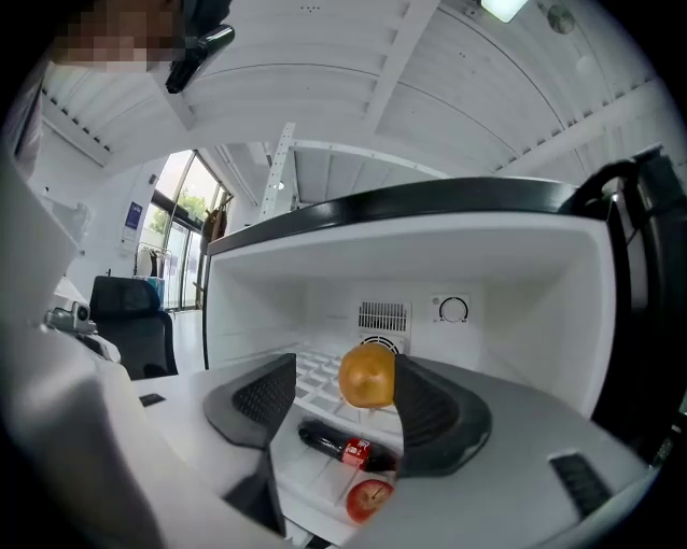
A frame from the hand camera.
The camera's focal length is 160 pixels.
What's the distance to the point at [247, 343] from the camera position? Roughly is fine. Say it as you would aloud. Twenty-three centimetres
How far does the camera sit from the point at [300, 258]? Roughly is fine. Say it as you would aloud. Fifteen centimetres
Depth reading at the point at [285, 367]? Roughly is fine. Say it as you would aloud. Eight centimetres
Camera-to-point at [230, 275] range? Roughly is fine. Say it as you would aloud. Twenty-one centimetres
